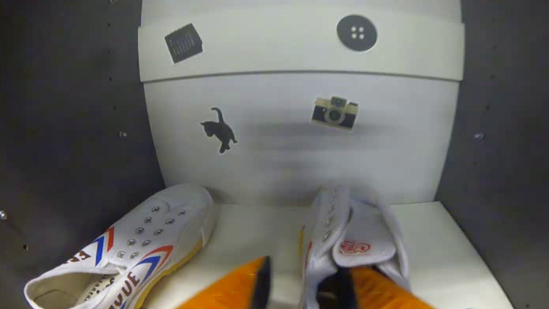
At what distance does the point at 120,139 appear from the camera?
21.9cm

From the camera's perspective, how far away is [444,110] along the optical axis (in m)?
0.217

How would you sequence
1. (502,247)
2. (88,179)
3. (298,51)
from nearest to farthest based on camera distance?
(502,247), (88,179), (298,51)

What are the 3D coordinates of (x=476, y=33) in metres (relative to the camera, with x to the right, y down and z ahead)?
(0.178, -0.131, 0.157)

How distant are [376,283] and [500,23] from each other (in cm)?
23.2

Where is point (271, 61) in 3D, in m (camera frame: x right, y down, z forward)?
(-0.005, -0.097, 0.223)

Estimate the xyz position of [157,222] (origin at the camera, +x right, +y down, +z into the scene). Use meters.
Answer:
(-0.102, 0.065, 0.197)

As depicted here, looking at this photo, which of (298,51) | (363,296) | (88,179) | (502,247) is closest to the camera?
(363,296)

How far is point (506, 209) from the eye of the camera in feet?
0.435

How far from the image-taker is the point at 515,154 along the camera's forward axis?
0.126 m

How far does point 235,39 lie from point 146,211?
19.9cm

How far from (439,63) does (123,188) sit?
33.7 cm

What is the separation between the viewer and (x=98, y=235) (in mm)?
175

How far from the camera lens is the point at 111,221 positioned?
19.7 cm

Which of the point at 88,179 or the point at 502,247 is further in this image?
the point at 88,179

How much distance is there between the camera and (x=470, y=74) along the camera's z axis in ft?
0.593

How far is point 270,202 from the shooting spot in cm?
28.3

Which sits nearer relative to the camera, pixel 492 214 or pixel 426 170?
pixel 492 214

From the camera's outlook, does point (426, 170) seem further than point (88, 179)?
Yes

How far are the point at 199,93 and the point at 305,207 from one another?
0.177 metres

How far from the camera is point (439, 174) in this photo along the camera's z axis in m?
0.248

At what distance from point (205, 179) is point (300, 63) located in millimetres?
173

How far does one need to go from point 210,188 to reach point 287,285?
0.532 ft
